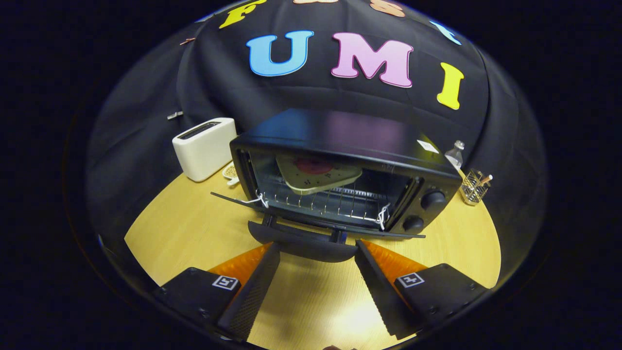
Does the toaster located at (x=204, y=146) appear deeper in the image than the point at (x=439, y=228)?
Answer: Yes
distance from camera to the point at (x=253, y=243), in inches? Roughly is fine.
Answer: Around 10 inches
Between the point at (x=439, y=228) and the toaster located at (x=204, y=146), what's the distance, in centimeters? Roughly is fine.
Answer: Around 68 centimeters
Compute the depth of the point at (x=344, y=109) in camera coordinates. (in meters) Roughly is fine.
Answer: Around 0.66 meters
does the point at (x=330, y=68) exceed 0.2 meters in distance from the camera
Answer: Yes
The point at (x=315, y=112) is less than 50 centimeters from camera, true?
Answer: Yes
